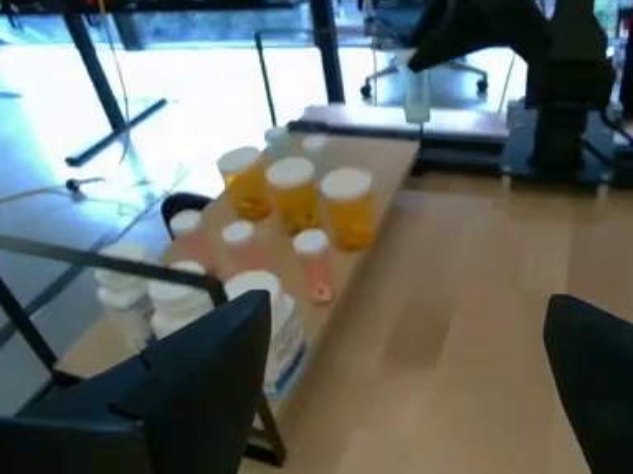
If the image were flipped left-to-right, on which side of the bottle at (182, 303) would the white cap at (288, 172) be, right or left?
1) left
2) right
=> 1
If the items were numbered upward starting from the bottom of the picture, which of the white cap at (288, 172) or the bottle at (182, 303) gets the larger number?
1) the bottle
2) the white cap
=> 2
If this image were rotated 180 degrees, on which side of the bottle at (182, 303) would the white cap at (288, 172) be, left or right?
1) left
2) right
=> 1
